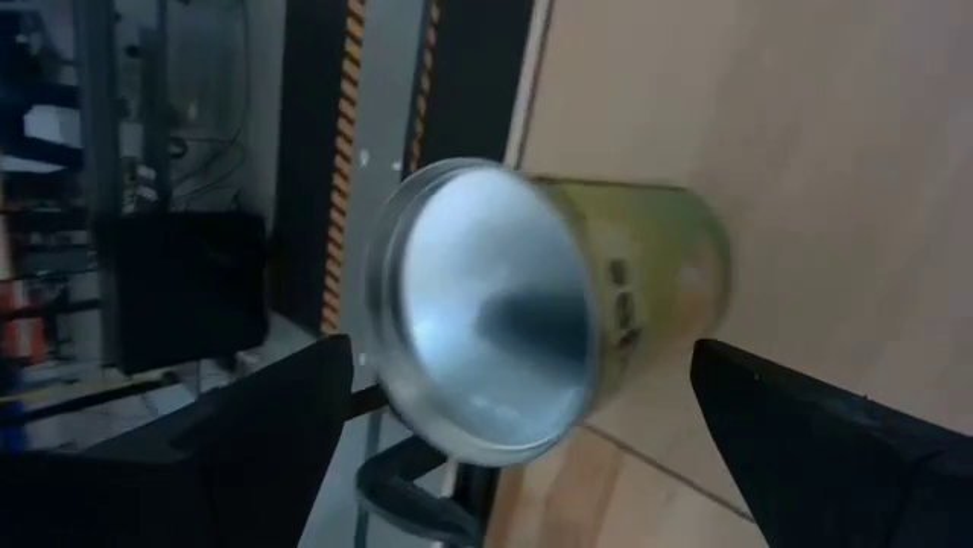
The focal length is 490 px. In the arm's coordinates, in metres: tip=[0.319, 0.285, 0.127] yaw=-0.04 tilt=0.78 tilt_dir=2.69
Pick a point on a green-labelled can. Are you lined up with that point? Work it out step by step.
Green-labelled can: at (532, 305)
Spot straight below the gripper: (535, 365)
Gap right in the image ≈ 0.009 m
Gap up in the image ≈ 0.015 m
Image right, in the arm's axes = (cos(yaw), sin(yaw)) = (cos(-0.04), sin(-0.04)) = (0.999, -0.040)
Image up, in the arm's axes = (-sin(yaw), cos(yaw)) = (0.040, 0.999)
Move = gap right × image right + gap up × image up = 0.009 × (0.999, -0.040) + 0.015 × (0.040, 0.999) = (0.010, 0.015) m
New position = tip + move = (0.319, 0.285) + (0.010, 0.015) = (0.329, 0.300) m
Distance to move = √(0.010² + 0.015²) = 0.018 m
Lined up (within 0.02 m)? 0.018 < 0.02, so yes
